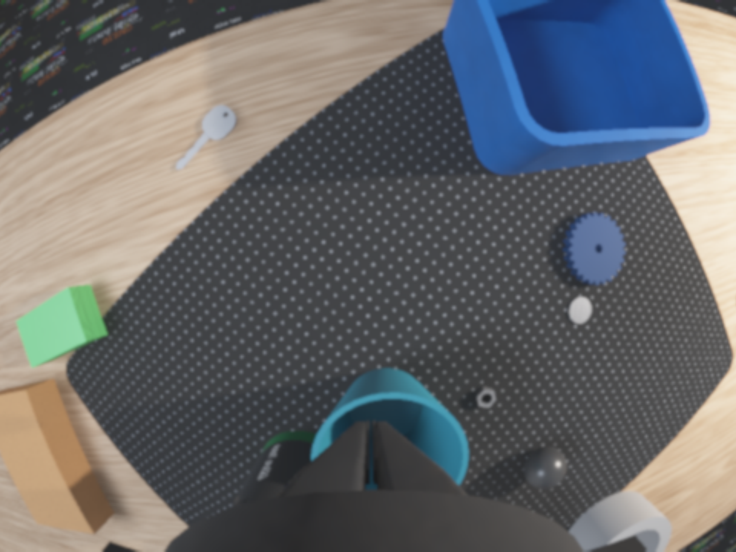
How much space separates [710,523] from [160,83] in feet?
2.565

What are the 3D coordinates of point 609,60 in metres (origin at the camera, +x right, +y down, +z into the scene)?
(0.203, -0.182, 0.234)

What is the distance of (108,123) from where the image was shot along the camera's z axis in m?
0.246

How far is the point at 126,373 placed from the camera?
258mm

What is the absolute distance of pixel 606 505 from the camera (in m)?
0.251

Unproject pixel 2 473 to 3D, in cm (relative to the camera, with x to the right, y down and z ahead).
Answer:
(-47.7, 25.7, 27.2)

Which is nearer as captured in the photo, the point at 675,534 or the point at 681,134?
the point at 681,134

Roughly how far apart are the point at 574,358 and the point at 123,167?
0.383 meters

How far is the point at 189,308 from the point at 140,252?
0.201ft

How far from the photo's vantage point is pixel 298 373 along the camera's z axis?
255mm

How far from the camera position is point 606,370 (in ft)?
0.829

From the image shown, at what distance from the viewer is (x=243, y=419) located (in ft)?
0.847

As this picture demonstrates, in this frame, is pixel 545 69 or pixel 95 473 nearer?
pixel 545 69

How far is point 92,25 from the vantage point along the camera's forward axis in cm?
97.1

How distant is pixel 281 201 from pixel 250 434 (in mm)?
174

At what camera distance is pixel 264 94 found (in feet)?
0.801

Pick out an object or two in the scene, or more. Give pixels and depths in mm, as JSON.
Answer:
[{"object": "cup", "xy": [400, 417], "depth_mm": 252}, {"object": "key", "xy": [213, 131], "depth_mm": 243}, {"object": "block", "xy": [62, 325], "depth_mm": 228}, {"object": "coin", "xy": [580, 310], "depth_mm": 248}, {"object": "ball", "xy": [545, 468], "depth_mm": 227}, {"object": "bin", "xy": [572, 82], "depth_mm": 236}]

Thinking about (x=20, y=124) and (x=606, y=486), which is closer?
(x=606, y=486)
